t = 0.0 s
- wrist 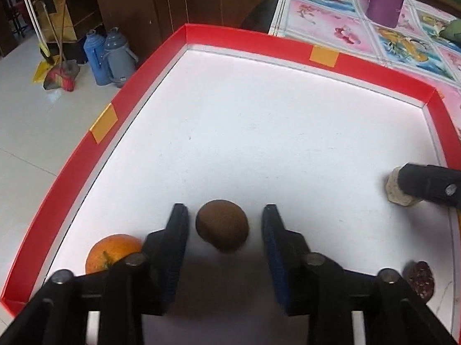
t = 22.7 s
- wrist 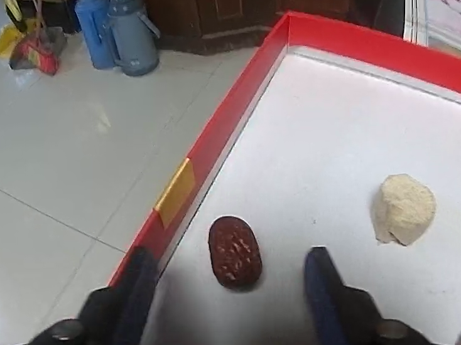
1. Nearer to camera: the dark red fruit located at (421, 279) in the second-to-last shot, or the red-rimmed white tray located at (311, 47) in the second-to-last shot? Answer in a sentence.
In the comparison between the dark red fruit located at (421, 279) in the second-to-last shot and the red-rimmed white tray located at (311, 47) in the second-to-last shot, the closer to the camera is the dark red fruit.
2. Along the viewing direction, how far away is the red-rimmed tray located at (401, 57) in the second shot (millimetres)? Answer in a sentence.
Looking through the camera, the red-rimmed tray located at (401, 57) in the second shot is about 195 millimetres away.
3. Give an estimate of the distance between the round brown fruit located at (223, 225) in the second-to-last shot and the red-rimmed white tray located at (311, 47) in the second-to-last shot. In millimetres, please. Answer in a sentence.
The segment joining the round brown fruit located at (223, 225) in the second-to-last shot and the red-rimmed white tray located at (311, 47) in the second-to-last shot has a length of 168 millimetres.
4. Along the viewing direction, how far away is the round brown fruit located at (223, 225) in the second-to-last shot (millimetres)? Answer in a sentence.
The round brown fruit located at (223, 225) in the second-to-last shot is at a depth of 107 millimetres.
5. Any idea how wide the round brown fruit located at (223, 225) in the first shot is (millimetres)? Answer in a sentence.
Width-wise, the round brown fruit located at (223, 225) in the first shot comes in at 26 millimetres.
